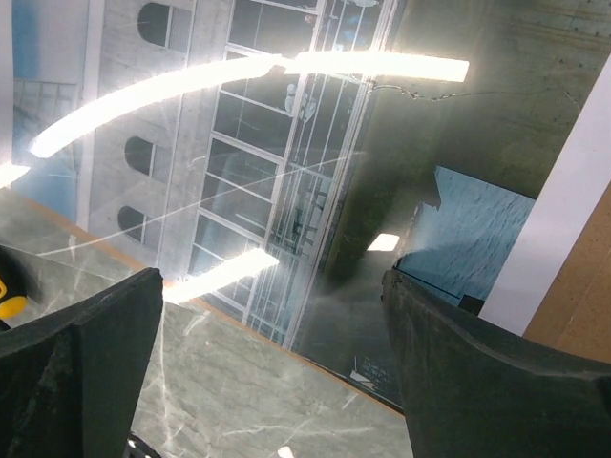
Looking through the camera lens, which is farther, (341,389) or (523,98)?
(341,389)

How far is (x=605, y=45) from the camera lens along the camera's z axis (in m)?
0.111

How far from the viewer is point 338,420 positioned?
0.620ft

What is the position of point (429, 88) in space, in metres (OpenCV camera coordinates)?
(0.039, -0.045, 0.133)

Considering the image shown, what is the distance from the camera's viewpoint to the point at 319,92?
5.94 inches

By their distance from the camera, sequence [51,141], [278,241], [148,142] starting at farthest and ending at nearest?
[51,141]
[148,142]
[278,241]

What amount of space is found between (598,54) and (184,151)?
15.4 centimetres

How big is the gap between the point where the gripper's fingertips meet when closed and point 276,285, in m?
0.034

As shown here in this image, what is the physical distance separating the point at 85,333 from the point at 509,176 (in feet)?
0.408

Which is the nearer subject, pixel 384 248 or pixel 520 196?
pixel 520 196

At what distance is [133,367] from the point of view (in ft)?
0.390

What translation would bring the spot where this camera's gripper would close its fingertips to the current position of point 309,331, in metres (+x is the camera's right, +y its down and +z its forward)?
(0.014, 0.026, 0.031)

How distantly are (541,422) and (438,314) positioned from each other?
44 mm

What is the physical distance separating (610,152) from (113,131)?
0.677 feet

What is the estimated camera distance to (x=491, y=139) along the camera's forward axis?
5.07 inches

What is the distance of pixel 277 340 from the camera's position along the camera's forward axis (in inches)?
7.53

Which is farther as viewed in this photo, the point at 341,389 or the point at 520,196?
the point at 341,389

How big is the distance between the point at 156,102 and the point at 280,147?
0.070 metres

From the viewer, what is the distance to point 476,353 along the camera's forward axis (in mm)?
78

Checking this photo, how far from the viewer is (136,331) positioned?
120 mm

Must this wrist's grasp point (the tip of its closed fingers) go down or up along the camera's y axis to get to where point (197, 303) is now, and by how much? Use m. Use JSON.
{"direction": "down", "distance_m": 0.021}

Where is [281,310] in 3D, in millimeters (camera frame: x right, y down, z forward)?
(-11, 36, 185)

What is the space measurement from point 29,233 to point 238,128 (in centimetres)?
20.0

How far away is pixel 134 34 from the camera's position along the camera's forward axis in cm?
18.6

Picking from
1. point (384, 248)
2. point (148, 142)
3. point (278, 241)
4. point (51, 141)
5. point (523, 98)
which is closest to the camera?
point (523, 98)

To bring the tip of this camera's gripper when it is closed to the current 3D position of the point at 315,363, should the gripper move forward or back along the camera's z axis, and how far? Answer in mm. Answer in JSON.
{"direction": "forward", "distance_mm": 34}

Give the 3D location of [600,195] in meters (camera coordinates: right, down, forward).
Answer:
(0.083, -0.010, 0.119)
